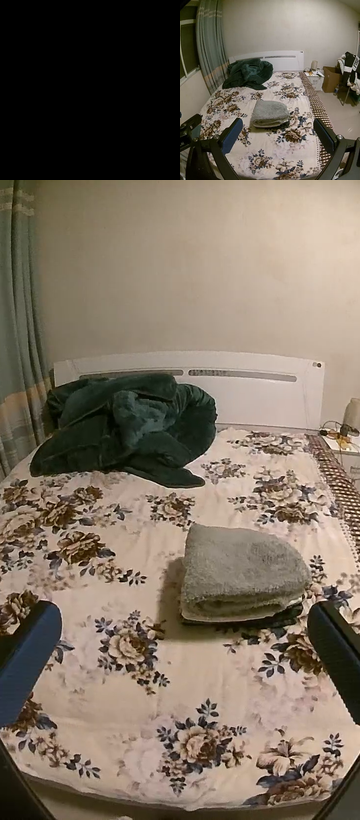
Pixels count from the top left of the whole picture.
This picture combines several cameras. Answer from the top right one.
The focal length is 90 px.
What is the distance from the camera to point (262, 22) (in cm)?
138.1

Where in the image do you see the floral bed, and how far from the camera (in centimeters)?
[234, 97], 116.6 centimeters

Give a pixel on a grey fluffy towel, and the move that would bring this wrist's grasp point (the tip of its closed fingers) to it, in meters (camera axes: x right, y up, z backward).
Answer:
(270, 113), offset (-0.007, -0.140, -0.532)

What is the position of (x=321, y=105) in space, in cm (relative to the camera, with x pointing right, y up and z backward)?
(60.8, -17.7, -86.9)

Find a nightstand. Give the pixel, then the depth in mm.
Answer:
(316, 77), 1624 mm

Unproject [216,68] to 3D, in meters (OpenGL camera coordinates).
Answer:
(-1.173, 0.488, -1.556)

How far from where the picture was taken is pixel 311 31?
1.36 meters

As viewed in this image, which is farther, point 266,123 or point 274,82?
point 274,82

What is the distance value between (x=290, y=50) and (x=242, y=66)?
1.05 meters

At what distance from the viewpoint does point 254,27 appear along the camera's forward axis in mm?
1450

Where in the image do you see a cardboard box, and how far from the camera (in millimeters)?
(330, 79), 1557 millimeters

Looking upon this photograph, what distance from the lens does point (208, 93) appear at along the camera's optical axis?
1443 mm

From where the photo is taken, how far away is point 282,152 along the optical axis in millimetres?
528

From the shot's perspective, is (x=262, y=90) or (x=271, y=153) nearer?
(x=271, y=153)

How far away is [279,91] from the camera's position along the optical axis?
120.9 centimetres

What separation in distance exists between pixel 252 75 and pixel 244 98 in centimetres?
44.0

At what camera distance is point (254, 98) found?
1.12 metres

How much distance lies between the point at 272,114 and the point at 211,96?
120.7 cm

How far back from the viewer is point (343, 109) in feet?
4.23

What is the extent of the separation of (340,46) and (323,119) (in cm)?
201.7
